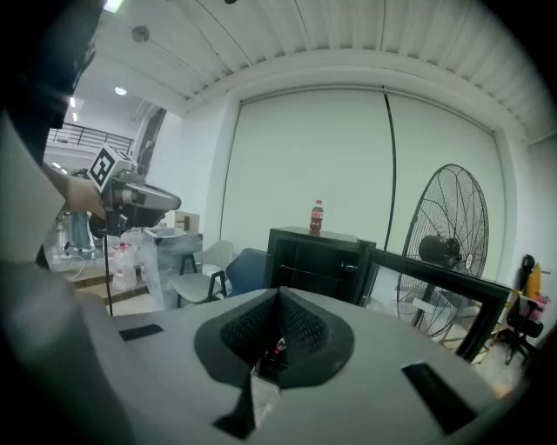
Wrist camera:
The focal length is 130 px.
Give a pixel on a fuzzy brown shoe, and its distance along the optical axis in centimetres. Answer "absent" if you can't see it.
absent

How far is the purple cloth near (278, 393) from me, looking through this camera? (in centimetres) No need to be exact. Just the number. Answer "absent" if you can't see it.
absent

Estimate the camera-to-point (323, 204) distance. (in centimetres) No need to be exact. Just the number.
108

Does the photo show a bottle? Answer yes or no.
Yes

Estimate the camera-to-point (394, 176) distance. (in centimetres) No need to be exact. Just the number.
85

